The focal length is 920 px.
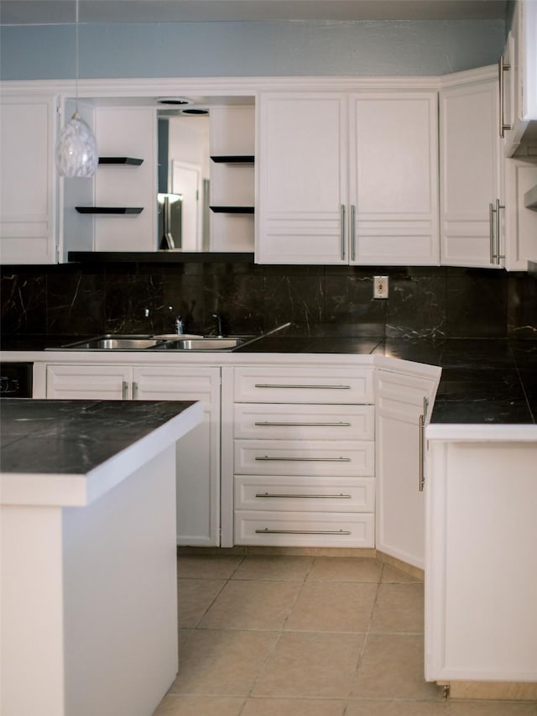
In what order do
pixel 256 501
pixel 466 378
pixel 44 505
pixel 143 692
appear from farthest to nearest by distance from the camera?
pixel 256 501
pixel 466 378
pixel 143 692
pixel 44 505

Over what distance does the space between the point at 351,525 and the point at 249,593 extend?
2.02 ft

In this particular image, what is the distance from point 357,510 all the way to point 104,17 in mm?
2706

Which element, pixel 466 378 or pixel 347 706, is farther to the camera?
pixel 466 378

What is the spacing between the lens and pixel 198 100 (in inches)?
179

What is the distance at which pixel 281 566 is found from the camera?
4.00 metres

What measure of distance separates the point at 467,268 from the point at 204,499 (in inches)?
69.0

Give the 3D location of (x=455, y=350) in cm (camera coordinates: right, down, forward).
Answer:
(83, -3, 413)

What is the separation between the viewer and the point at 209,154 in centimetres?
469

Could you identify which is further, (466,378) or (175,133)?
(175,133)

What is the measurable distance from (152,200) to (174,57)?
2.37 feet

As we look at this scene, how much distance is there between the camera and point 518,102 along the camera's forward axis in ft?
10.3

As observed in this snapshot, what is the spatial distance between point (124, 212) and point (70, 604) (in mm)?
3017

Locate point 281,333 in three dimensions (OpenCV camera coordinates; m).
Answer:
(0.07, -0.13, 4.75)

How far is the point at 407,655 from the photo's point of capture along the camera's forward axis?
9.95 feet

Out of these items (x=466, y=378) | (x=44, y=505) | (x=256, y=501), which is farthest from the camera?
(x=256, y=501)

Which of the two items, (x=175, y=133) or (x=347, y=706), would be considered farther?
(x=175, y=133)

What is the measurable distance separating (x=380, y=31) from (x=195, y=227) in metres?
1.33

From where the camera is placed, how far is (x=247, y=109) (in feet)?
15.2

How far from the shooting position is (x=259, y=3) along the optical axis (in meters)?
4.36

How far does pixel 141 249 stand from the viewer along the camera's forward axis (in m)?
4.75

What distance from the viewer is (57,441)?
2201 millimetres

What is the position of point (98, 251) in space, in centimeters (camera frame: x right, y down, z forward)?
(-87, -55, 475)
